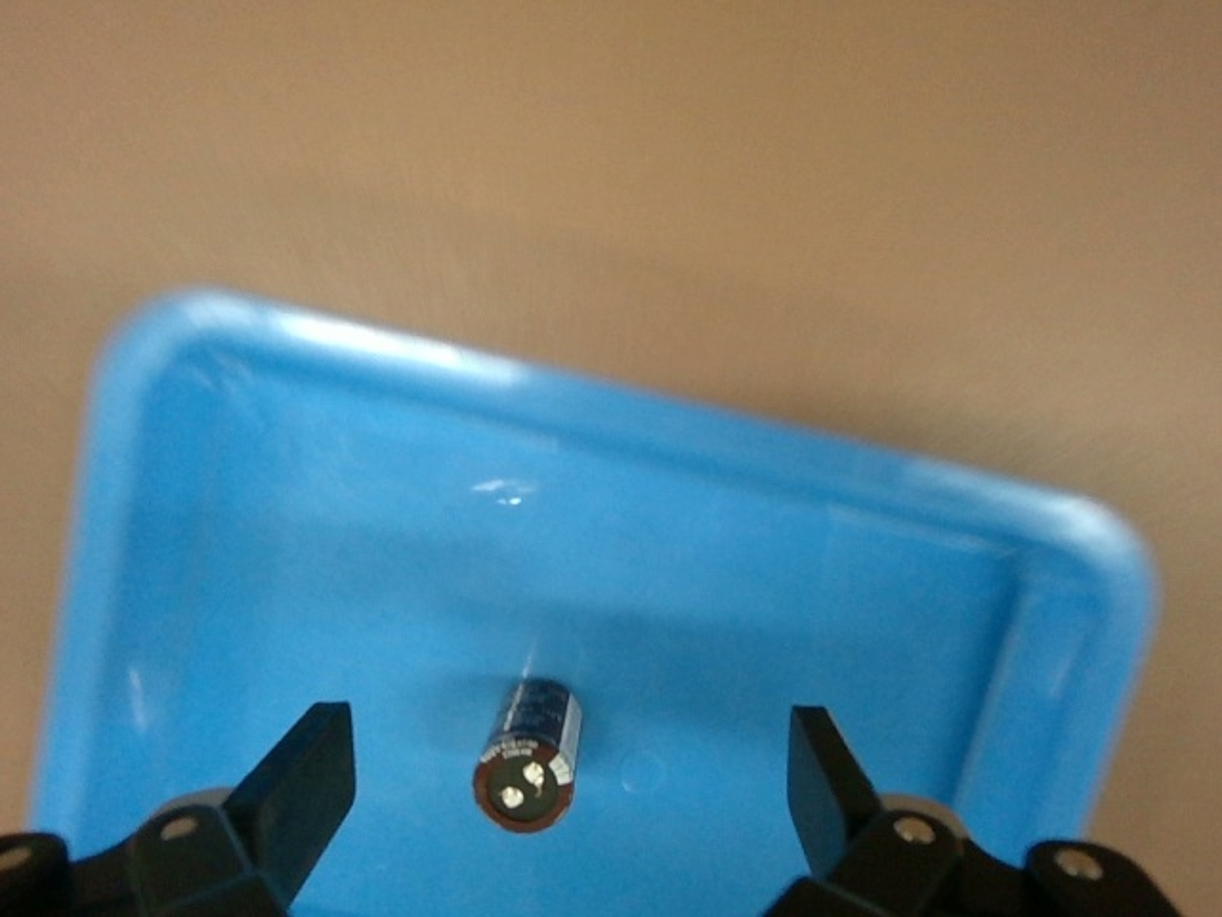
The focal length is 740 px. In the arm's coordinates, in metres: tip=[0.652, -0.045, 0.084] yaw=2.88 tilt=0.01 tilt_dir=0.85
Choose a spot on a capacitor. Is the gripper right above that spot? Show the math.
Capacitor: at (529, 759)
Going straight down, the gripper lands at: (587, 629)
Gap right in the image ≈ -0.014 m
Gap up in the image ≈ -0.020 m
Image right, in the arm's axes = (cos(yaw), sin(yaw)) = (cos(2.88), sin(2.88)) = (-0.966, 0.259)
Image up, in the arm's axes = (-sin(yaw), cos(yaw)) = (-0.259, -0.966)
Move = gap right × image right + gap up × image up = -0.014 × (-0.966, 0.259) + (-0.020) × (-0.259, -0.966) = (0.019, 0.016) m
Target = tip + move = (0.652, -0.045) + (0.019, 0.016) = (0.671, -0.029) m
Length of the move = √(0.019² + 0.016²) = 0.025 m
Lined up (within 0.02 m)? 0.025 ≥ 0.02, so no
